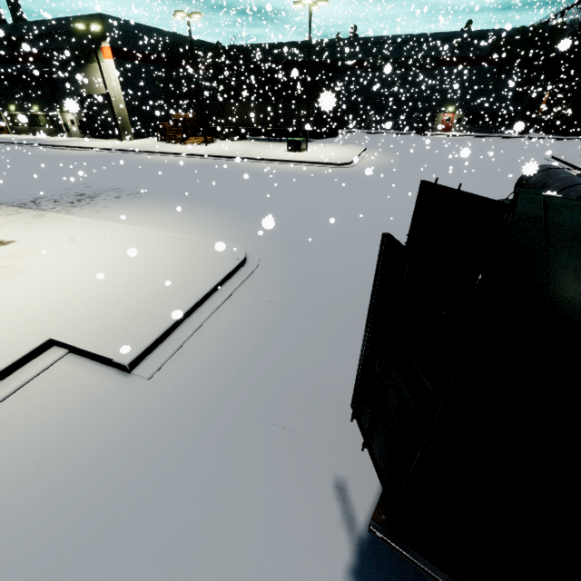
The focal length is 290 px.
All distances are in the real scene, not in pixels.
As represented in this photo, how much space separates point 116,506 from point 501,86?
52.4 meters

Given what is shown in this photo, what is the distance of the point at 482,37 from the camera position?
1380 inches

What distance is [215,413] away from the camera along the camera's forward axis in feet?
15.4

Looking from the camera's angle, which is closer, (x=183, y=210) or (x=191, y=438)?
(x=191, y=438)

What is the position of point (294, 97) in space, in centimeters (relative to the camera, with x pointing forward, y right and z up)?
(3606, 51, 2395)

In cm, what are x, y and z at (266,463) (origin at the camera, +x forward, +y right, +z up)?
(405, -34, -241)

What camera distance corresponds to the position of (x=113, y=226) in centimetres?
1085

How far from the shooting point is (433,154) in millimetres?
26500

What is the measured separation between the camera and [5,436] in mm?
4387

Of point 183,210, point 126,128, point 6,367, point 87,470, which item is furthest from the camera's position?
point 126,128

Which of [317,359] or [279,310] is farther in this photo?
[279,310]

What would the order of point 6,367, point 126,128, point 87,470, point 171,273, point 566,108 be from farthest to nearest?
1. point 566,108
2. point 126,128
3. point 171,273
4. point 6,367
5. point 87,470

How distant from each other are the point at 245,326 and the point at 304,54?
5020cm

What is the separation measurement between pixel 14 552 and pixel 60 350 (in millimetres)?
3405

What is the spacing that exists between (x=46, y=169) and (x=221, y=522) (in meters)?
27.1

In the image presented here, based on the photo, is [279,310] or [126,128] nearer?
[279,310]

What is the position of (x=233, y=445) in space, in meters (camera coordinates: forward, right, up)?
(4.27, -0.83, -2.27)

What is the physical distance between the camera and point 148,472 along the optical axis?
396 centimetres

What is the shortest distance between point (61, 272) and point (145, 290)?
2.86 meters

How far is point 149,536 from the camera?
338 cm

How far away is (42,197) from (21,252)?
8.40m

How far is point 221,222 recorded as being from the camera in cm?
1198

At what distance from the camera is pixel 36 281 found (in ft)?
25.0
